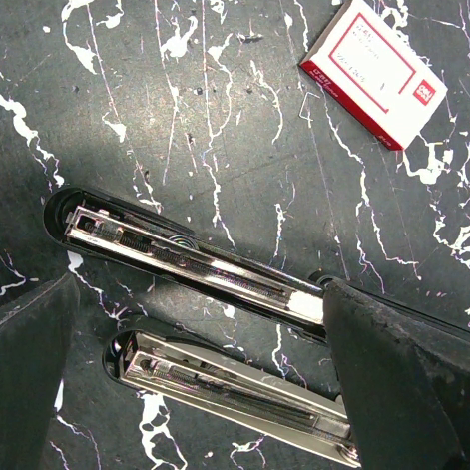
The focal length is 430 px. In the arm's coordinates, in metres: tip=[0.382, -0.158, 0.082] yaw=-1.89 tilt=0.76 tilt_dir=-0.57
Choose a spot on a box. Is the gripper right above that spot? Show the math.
Box: pixel (365, 66)
Going straight down, the gripper lands at: (175, 260)
Offset right in the picture: about 0.094 m
Offset up in the picture: about 0.090 m
Picture right, in the arm's axes = (cos(yaw), sin(yaw)) = (cos(-1.89), sin(-1.89)) = (-0.314, -0.949)
Picture up, in the arm's axes = (-sin(yaw), cos(yaw)) = (0.949, -0.314)
Move = offset right * picture right + offset up * picture up = 0.094 * (-0.314, -0.949) + 0.090 * (0.949, -0.314) = (0.056, -0.117) m
Target = tip + move = (0.382, -0.158) + (0.056, -0.117) = (0.438, -0.275) m
Distance to move = sqrt(0.056^2 + (-0.117)^2) = 0.130 m
Lined up (within 0.02 m)? 0.130 >= 0.02, so no
